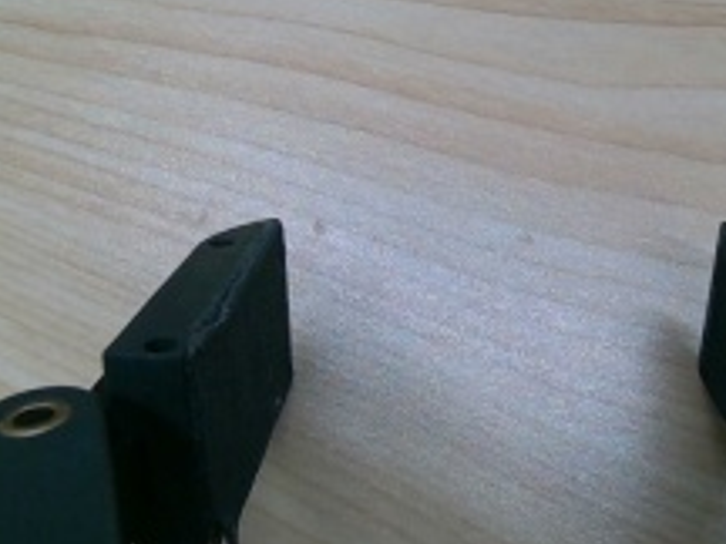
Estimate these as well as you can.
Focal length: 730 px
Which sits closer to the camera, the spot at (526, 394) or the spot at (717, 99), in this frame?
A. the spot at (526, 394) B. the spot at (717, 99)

A

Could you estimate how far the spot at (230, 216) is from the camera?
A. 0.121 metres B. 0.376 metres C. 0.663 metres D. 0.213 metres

A

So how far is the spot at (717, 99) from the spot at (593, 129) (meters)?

0.024 metres.

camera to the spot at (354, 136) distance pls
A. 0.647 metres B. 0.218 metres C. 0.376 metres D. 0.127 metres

D

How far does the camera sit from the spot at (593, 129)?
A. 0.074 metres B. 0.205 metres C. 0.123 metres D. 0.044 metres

C

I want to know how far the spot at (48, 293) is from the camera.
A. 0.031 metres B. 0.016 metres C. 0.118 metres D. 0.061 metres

C

